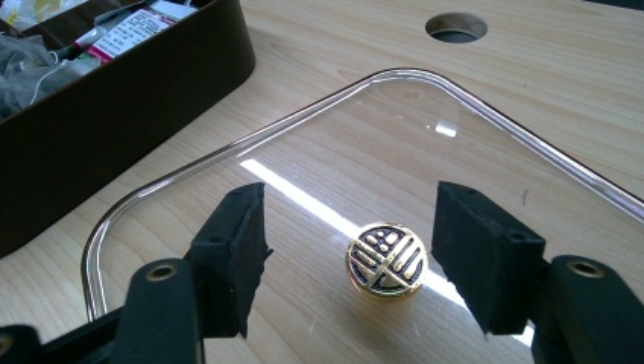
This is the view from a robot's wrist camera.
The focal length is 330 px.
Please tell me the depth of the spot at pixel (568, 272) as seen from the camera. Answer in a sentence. It's 6.3 cm away.
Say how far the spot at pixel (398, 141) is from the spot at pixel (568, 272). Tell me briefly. About 15.1 cm, straight-line.
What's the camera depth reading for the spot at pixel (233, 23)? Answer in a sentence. The spot at pixel (233, 23) sits about 23.2 cm away.
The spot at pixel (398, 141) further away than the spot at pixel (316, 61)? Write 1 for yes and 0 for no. 0
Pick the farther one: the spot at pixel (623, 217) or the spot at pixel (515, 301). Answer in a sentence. The spot at pixel (623, 217), it's more distant.
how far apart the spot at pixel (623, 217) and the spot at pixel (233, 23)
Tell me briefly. Around 25.8 cm.
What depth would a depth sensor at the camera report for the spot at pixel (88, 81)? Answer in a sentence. The camera is 17.6 cm from the spot at pixel (88, 81).
